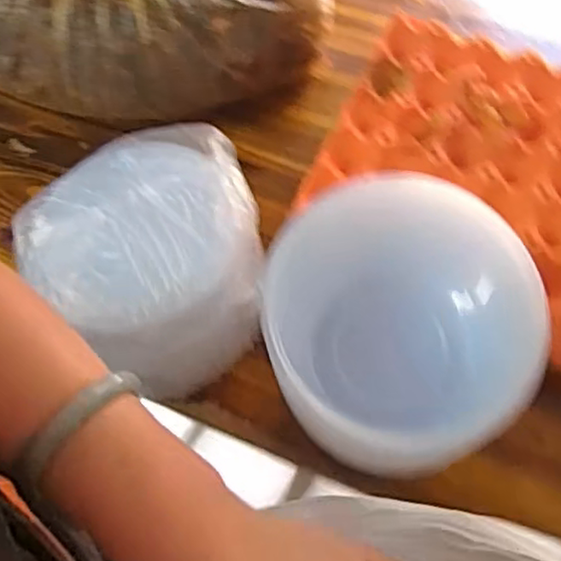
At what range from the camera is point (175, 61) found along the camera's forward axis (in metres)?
0.596

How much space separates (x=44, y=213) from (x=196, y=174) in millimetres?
128

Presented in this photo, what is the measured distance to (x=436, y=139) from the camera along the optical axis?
0.584m

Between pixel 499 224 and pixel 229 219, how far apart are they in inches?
8.25

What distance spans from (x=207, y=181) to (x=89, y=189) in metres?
0.102

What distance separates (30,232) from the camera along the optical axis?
21.06 inches

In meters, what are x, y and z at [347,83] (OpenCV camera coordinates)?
(0.079, -0.232, 0.732)

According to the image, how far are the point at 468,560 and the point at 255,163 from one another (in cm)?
45.0

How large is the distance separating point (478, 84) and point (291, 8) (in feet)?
0.646

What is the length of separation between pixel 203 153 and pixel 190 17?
14.5 cm

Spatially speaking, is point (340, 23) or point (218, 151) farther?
point (340, 23)

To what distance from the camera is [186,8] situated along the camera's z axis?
0.585 metres

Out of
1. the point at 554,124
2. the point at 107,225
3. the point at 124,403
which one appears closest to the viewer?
the point at 124,403

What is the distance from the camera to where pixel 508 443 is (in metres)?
0.565

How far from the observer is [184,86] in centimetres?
61.6

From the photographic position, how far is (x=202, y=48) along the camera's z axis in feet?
1.959

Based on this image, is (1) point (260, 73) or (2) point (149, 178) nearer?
(2) point (149, 178)

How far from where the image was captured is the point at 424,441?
0.432 meters

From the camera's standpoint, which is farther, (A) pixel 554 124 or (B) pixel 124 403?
(A) pixel 554 124

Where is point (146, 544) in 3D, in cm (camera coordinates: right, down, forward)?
(-5.9, 11.3, 31.9)

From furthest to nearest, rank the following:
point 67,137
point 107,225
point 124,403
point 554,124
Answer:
point 67,137, point 554,124, point 107,225, point 124,403

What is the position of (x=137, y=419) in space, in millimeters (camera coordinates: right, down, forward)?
(-69, 64, 341)

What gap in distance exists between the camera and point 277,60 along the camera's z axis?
2.108ft
